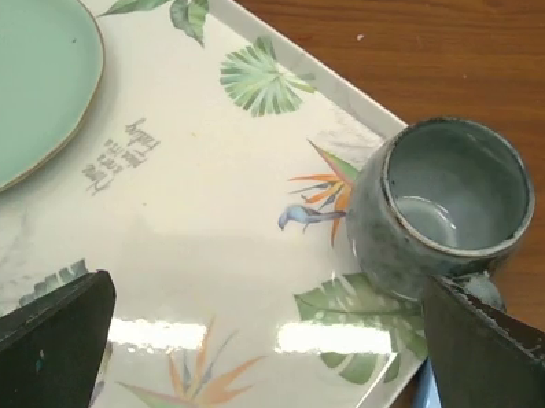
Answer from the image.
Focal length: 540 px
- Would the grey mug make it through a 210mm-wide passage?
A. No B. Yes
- B
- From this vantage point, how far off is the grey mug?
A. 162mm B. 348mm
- B
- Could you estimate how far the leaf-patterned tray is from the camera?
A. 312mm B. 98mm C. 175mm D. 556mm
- A
